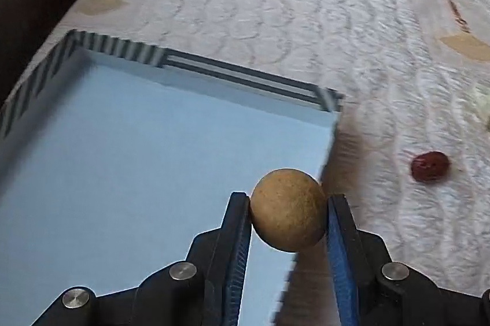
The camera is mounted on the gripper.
Which side of the red date, left or right in the camera view, faces away from the round brown fruit at 288,209?
=> right
In standard pixel coordinates, does the red date have a smaller x-coordinate than the round brown fruit at 288,209?
=> no
If two balls were rolled at equal speed straight from the camera, one to the round brown fruit at 288,209 and one to the red date, which object would be hit first, the red date or the round brown fruit at 288,209?
=> the round brown fruit
To bring the camera into contact with one of the round brown fruit at 288,209 or the red date, which needs more travel?
=> the red date
